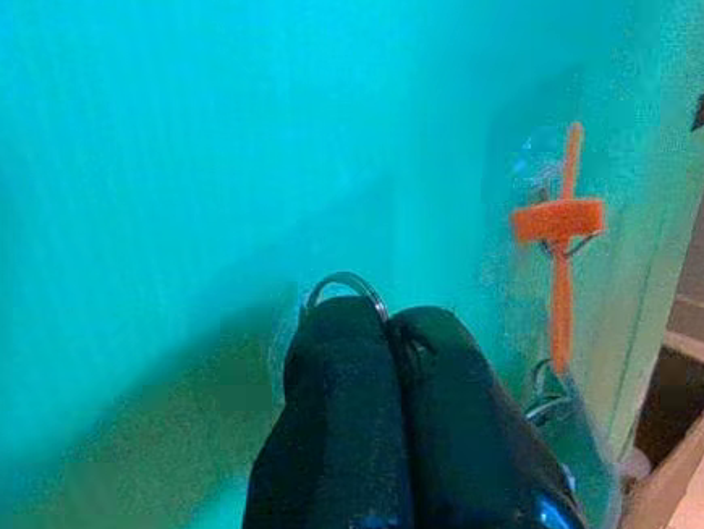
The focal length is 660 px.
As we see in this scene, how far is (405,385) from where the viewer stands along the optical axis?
3.05 inches

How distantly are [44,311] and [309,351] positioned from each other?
0.105ft

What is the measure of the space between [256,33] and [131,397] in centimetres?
5.2

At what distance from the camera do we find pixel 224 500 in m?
0.112

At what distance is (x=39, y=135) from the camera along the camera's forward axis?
0.069m

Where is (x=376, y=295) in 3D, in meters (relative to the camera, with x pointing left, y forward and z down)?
(-0.005, 0.128, 0.006)

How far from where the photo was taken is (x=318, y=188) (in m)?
0.107

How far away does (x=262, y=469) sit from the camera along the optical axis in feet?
0.230

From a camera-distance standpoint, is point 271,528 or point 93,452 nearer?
point 271,528

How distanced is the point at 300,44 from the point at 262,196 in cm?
2.2

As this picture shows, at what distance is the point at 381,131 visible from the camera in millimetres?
116

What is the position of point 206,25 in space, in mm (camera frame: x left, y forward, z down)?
(18, 81, -30)

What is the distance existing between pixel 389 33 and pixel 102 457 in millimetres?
79

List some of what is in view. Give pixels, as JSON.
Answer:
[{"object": "key ring", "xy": [348, 282]}]

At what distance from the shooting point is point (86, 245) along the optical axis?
77mm

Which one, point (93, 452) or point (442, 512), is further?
point (93, 452)

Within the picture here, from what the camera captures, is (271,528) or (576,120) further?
(576,120)

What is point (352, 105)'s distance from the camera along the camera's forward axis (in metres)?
0.108
